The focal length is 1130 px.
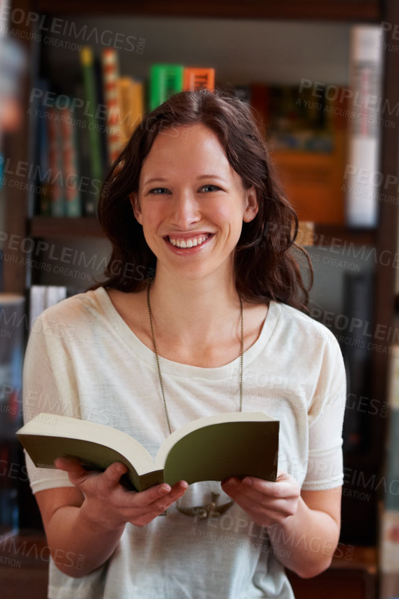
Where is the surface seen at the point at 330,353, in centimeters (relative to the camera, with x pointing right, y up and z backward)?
(18, -7, -157)

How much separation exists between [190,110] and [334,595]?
0.95 meters

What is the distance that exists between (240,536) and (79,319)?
363 millimetres

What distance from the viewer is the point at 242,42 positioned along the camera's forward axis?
2.28m

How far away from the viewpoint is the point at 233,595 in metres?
1.48

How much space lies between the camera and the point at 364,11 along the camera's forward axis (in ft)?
6.77

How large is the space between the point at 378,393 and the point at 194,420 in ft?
2.80

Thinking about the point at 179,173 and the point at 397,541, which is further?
the point at 397,541

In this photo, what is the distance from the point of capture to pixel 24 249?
6.85ft

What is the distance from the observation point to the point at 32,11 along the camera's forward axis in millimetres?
2084

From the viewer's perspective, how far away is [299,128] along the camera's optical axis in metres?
2.17

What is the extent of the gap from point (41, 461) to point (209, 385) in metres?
0.32

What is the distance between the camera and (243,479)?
1.32 m

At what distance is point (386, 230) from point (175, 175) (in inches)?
27.7

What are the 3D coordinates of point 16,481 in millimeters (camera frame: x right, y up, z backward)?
(-341, -339, -2097)

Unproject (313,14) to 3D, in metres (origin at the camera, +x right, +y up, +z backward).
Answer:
(0.21, 0.52, -2.07)

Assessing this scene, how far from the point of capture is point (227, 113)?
4.98 feet

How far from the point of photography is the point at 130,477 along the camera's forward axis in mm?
1244

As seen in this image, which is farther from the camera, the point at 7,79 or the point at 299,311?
the point at 7,79

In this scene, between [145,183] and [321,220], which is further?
[321,220]

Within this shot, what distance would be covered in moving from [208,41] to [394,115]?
1.49ft
